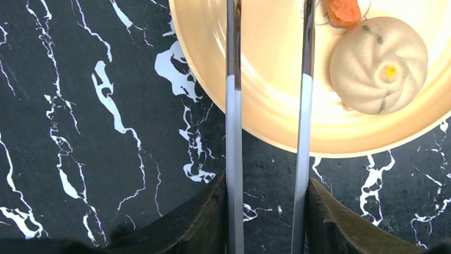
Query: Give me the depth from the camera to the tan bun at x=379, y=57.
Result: 17.5 cm.
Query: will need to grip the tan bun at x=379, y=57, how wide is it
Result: 5.5 cm.
